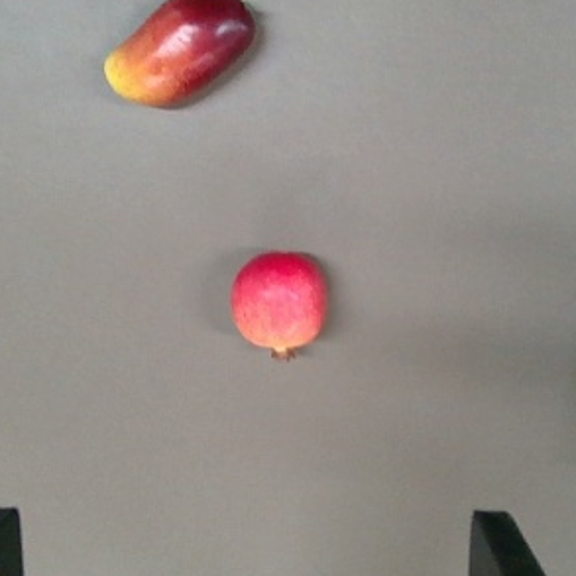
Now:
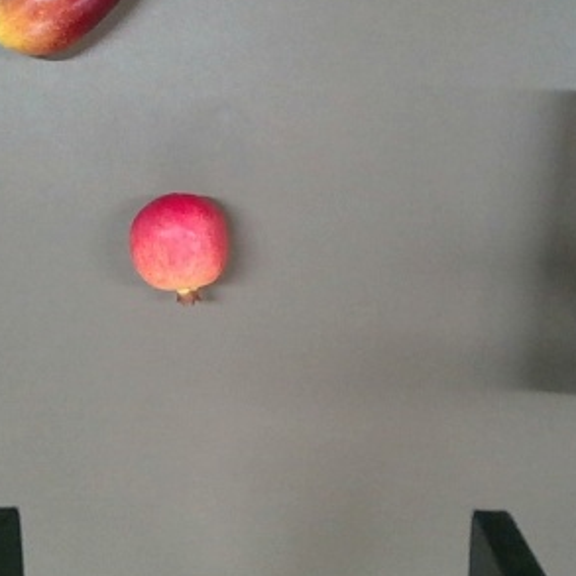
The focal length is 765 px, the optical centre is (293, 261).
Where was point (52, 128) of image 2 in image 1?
[160, 175]
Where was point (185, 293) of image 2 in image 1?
[281, 351]
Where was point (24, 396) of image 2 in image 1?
[111, 430]
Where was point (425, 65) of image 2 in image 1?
[538, 140]
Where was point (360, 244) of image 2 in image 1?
[456, 312]
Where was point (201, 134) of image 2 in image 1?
[307, 192]
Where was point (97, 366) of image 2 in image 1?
[185, 408]
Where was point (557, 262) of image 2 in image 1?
out of view
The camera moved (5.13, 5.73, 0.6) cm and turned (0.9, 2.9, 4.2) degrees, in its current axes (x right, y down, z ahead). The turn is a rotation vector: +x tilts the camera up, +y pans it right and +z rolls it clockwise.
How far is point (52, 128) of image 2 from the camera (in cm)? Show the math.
Match in image 1: (160, 175)
Lens distortion: small
With the camera's turn undone = (160, 175) rotated by (-0.9, -2.9, -4.2) degrees = (114, 198)
Shift in y = 198 - 128 = 70 px
Pixels from centre = 198 - 261 = -63 px
Depth = (focal length × move down - pixels from centre × move ahead) / shift = (765 × 5.73 - (-63) × 0.6) / 70 = (4383.45 - (-37.8)) / 70 = 4421.25 / 70 = 63.2 cm
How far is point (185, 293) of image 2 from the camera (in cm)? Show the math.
Match in image 1: (281, 351)
Lens distortion: small
With the camera's turn undone = (281, 351) rotated by (-0.9, -2.9, -4.2) degrees = (249, 365)
Shift in y = 365 - 293 = 72 px
Pixels from centre = 365 - 261 = 104 px
Depth = (focal length × move down - pixels from centre × move ahead) / shift = (765 × 5.73 - 104 × 0.6) / 72 = (4383.45 - 62.4) / 72 = 4321.05 / 72 = 60.0 cm
